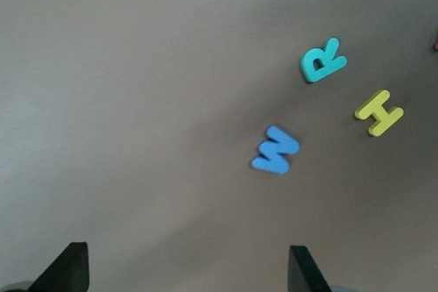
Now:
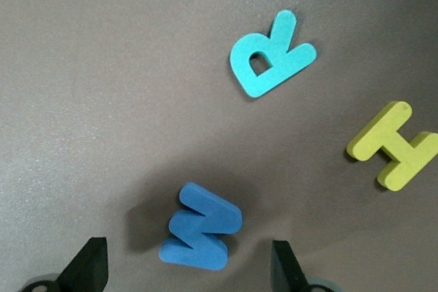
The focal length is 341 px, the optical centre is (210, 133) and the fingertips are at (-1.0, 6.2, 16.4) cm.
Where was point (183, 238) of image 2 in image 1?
[266, 155]
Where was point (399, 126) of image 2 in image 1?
[382, 103]
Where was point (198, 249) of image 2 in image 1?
[273, 161]
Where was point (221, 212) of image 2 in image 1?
[288, 142]
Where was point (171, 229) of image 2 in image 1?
[260, 150]
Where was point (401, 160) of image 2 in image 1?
[381, 121]
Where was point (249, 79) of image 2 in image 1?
[311, 72]
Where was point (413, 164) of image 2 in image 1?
[387, 123]
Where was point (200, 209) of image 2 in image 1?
[277, 139]
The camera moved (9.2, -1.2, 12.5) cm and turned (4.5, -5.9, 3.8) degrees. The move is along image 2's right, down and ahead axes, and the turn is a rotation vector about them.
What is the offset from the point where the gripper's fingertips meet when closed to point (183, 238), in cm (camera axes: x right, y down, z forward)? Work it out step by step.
In image 1: (266, 155)
Lens distortion: small
Without the rotation = (266, 155) rotated by (-4.5, 5.9, -3.8) degrees = (306, 178)
Shift in x = 306 - 183 = 123 px
Pixels from centre = 306 - 210 = 96 px
Depth = (focal length * move right - pixels from centre * move ahead) / shift = (341 * 9.2 - 96 * 12.5) / 123 = (3137.2 - 1200) / 123 = 1937.2 / 123 = 15.7 cm
Right of the camera = (x - centre x) * depth / focal length = (183 - 210) * 15.7 / 341 = -1.2 cm
Down from the camera = (y - centre y) * depth / focal length = (238 - 133) * 15.7 / 341 = 4.8 cm
From the fingertips = (right, down, depth) - fingertips = (-1.2, 4.8, 15.7) - (-1.0, 6.2, 16.4) = (-0.2, -1.4, -0.7) cm
Would the fingertips close on that exact spot? maybe
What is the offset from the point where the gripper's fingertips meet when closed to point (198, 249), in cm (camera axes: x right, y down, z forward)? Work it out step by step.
In image 1: (273, 161)
Lens distortion: small
Without the rotation = (273, 161) rotated by (-4.5, 5.9, -3.8) degrees = (314, 184)
Shift in x = 314 - 198 = 116 px
Pixels from centre = 314 - 210 = 104 px
Depth = (focal length * move right - pixels from centre * move ahead) / shift = (341 * 9.2 - 104 * 12.5) / 116 = (3137.2 - 1300) / 116 = 1837.2 / 116 = 15.8 cm
Right of the camera = (x - centre x) * depth / focal length = (198 - 210) * 15.8 / 341 = -0.6 cm
Down from the camera = (y - centre y) * depth / focal length = (249 - 133) * 15.8 / 341 = 5.4 cm
From the fingertips = (right, down, depth) - fingertips = (-0.6, 5.4, 15.8) - (-1.0, 6.2, 16.4) = (0.4, -0.8, -0.6) cm
Would the fingertips close on that exact spot? yes
